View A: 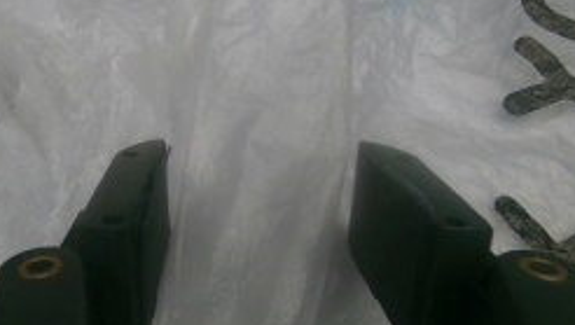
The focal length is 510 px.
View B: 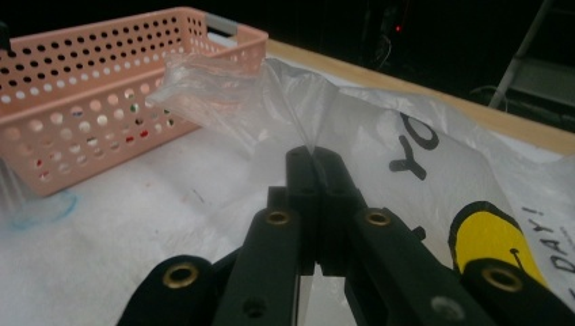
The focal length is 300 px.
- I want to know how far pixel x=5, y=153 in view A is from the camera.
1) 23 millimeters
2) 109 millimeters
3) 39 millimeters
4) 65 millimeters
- 2
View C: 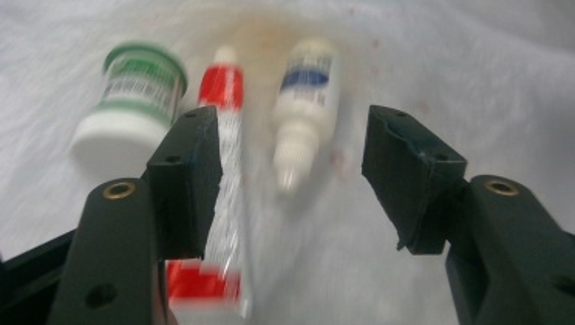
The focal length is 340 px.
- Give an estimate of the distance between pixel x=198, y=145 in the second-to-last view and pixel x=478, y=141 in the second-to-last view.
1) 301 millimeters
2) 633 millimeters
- 1
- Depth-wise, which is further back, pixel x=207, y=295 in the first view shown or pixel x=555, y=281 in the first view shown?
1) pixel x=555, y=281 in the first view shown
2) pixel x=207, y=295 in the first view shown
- 2
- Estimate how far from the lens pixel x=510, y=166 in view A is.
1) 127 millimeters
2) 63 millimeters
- 1
